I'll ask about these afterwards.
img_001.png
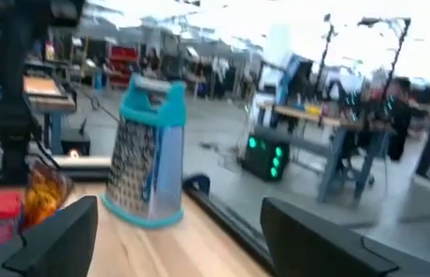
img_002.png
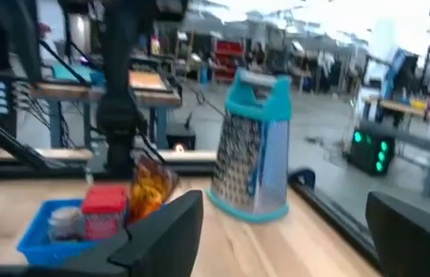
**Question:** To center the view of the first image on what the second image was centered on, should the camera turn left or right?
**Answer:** left

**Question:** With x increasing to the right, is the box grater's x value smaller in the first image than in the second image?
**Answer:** yes

